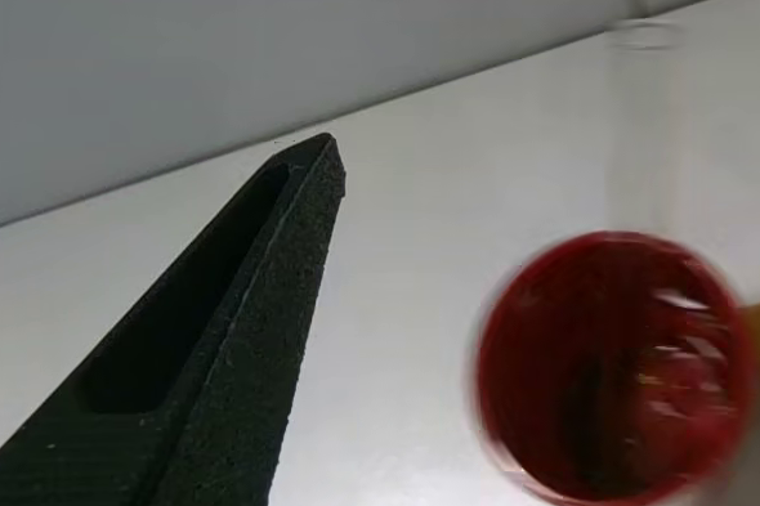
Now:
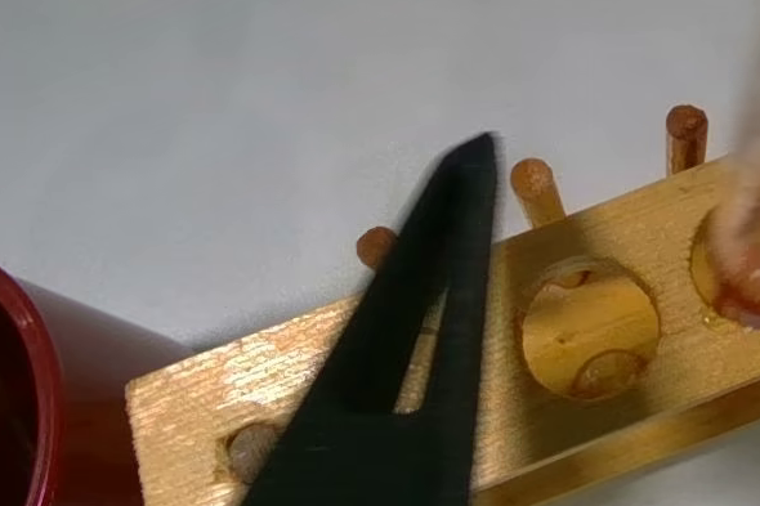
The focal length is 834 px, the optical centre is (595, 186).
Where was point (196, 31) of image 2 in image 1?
[633, 103]
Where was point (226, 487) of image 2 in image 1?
out of view
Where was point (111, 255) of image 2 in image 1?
hidden
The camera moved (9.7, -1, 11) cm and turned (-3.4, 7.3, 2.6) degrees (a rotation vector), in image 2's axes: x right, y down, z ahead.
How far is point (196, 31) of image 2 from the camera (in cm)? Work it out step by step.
Match in image 1: (633, 103)
Lens distortion: small
With the camera's turn undone = (633, 103) rotated by (3.4, -7.3, -2.6) degrees = (521, 53)
Disparity in x = 521 - 196 = 325 px
Pixels from centre = 521 - 595 = -74 px
Depth = (focal length × move right - pixels from centre × move ahead) / disparity = (834 × 9.7 - (-74) × 11) / 325 = (8089.8 - (-814)) / 325 = 8903.8 / 325 = 27.4 cm
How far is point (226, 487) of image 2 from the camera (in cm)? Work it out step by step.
Match in image 1: out of view, so can't triangulate
Depth ≈ 12.3 cm
